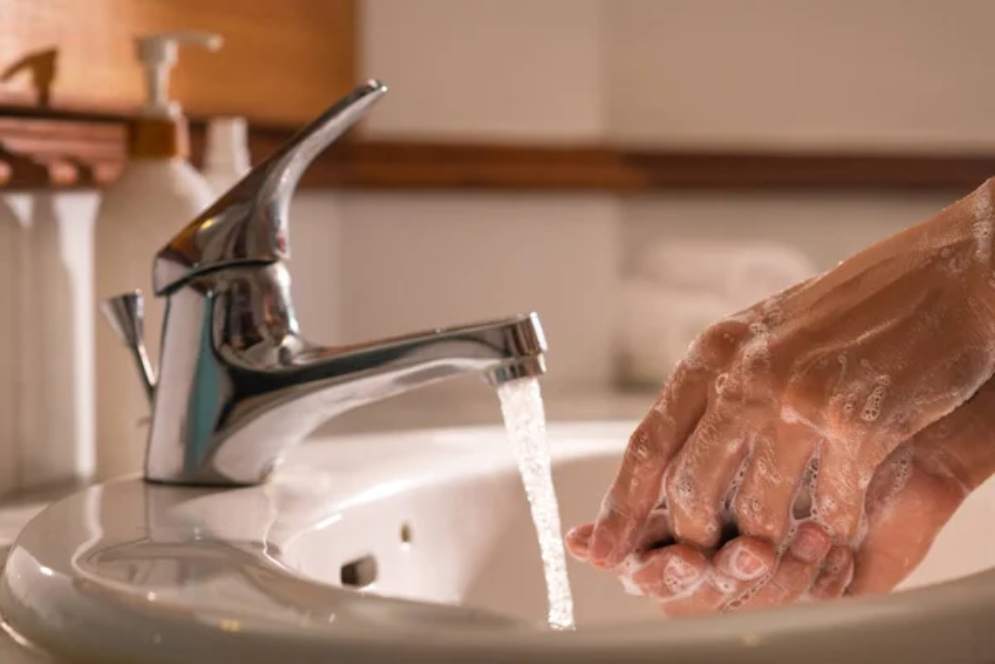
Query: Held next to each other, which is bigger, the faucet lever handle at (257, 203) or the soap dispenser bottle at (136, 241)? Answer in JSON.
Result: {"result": "soap dispenser bottle"}
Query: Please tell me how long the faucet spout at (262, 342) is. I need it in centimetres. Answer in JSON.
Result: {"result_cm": 14.5}
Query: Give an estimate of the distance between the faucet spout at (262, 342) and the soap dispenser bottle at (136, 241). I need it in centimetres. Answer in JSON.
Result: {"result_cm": 10.7}
